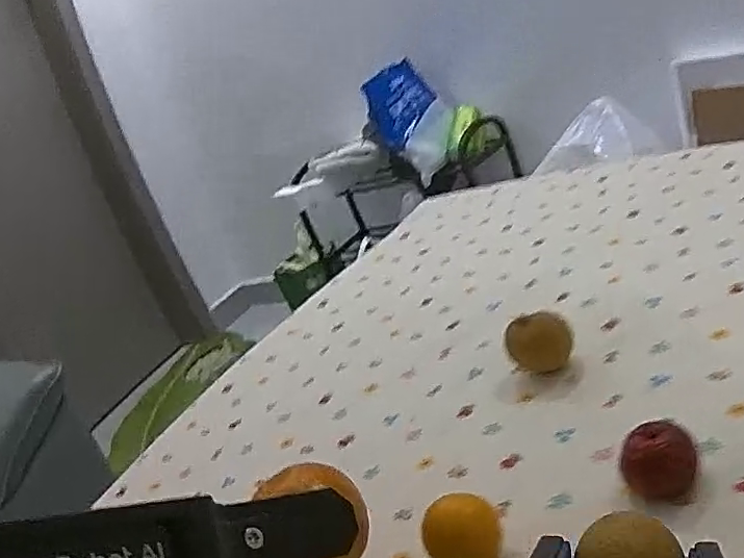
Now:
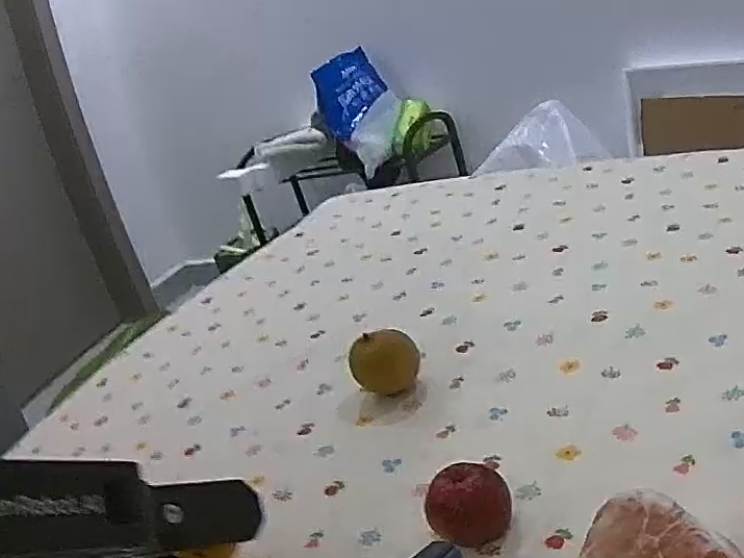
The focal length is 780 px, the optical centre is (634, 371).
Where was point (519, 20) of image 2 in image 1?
[564, 21]
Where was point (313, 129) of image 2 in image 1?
[366, 142]
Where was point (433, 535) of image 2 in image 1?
[624, 494]
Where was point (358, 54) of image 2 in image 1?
[405, 65]
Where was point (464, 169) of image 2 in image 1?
[519, 170]
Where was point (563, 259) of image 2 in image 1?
[686, 240]
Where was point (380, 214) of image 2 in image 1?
[485, 211]
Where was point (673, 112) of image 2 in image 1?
[725, 102]
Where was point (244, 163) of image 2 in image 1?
[298, 180]
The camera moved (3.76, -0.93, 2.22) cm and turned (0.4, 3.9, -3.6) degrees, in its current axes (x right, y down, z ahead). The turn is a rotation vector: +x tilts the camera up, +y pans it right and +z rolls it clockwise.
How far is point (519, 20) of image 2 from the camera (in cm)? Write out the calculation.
Match in image 1: (564, 21)
Lens distortion: too large to triangulate
Estimated depth ≈ 166.2 cm
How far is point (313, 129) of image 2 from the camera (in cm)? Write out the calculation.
Match in image 1: (366, 142)
Lens distortion: too large to triangulate
Estimated depth ≈ 185.7 cm
